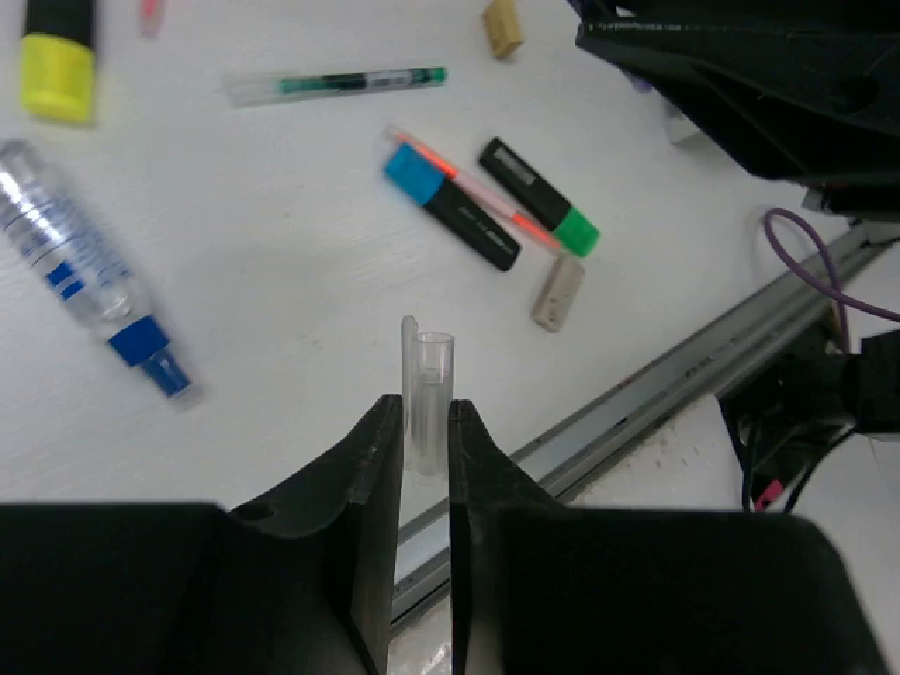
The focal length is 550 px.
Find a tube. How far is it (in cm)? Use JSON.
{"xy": [87, 270], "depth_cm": 23.6}
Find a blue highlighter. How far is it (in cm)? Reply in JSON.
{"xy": [447, 208], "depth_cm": 34.3}
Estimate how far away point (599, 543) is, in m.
0.032
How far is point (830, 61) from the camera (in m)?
0.121
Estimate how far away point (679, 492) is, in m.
0.439
